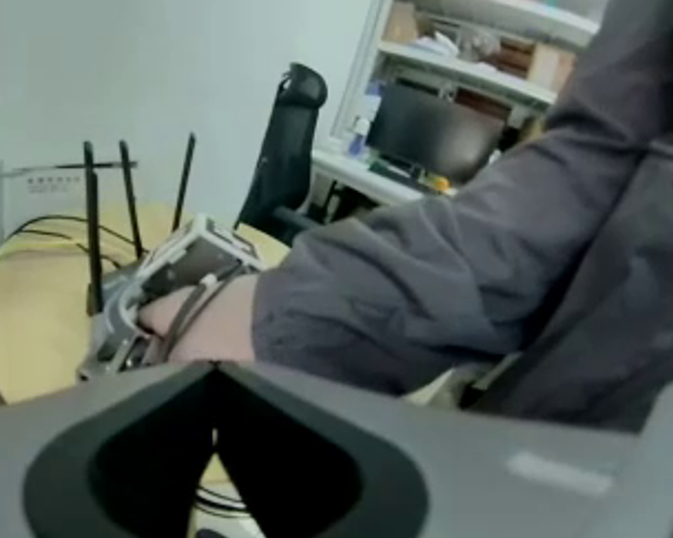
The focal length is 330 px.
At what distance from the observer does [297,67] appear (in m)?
1.096

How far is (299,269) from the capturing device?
0.600 feet

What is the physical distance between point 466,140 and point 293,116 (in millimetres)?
868

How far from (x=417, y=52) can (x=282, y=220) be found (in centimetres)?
128.8

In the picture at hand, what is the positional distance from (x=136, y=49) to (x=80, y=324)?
0.538 m

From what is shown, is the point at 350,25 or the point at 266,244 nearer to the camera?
the point at 266,244

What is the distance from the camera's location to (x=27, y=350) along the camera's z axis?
261 millimetres

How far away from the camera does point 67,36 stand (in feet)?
1.129

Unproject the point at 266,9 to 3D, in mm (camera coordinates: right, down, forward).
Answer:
(-142, -715, 755)

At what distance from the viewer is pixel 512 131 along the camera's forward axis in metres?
2.133

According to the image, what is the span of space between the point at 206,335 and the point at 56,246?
1.370 ft

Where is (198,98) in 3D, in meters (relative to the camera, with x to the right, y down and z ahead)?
(-0.317, -0.419, 0.698)

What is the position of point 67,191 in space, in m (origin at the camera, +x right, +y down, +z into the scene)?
(-0.509, -0.140, 0.489)

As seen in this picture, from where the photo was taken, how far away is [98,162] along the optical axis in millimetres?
534

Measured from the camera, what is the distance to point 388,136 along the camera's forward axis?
1.703 m

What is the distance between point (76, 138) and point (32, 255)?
262 millimetres

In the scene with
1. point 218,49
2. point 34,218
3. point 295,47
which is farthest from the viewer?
point 295,47

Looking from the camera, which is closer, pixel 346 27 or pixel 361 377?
pixel 361 377

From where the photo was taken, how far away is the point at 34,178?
41.8 cm

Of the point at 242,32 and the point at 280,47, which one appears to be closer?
the point at 242,32

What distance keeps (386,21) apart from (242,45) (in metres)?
1.314

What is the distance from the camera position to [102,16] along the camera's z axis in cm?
38.0

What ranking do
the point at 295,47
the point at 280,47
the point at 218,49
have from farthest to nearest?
1. the point at 295,47
2. the point at 280,47
3. the point at 218,49
